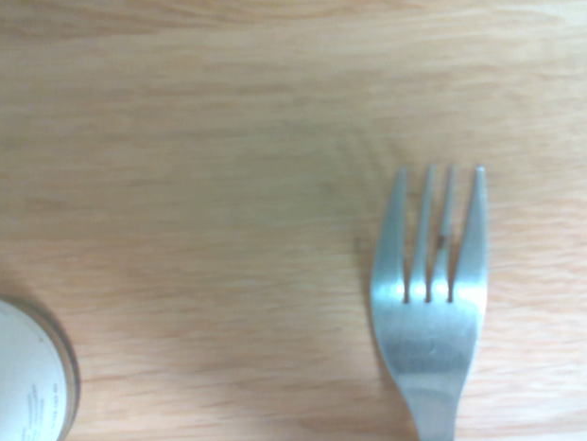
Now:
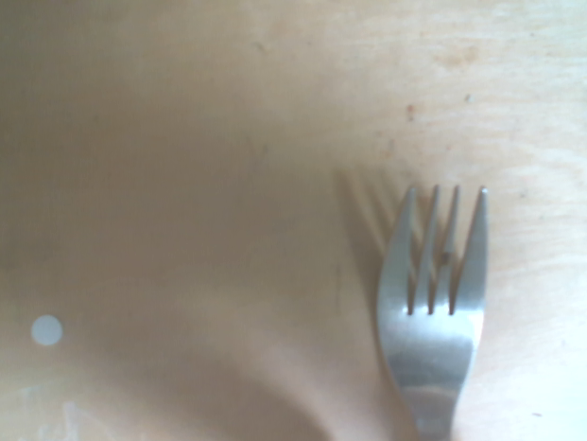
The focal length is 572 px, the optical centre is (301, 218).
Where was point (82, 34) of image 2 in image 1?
out of view
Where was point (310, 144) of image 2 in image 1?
out of view
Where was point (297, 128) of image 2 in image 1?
out of view
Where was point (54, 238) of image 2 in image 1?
out of view
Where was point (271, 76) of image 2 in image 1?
out of view
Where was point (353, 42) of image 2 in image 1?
out of view
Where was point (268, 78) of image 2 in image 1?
out of view
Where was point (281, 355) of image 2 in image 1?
out of view
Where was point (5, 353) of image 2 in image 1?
out of view
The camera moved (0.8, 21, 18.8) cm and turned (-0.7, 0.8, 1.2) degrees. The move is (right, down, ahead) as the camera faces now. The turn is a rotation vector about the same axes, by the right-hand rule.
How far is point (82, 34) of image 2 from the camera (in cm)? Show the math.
In image 1: out of view, so can't triangulate
Estimated depth: about 15.2 cm
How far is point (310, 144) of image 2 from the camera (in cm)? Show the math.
In image 1: out of view, so can't triangulate
Estimated depth: about 15.3 cm
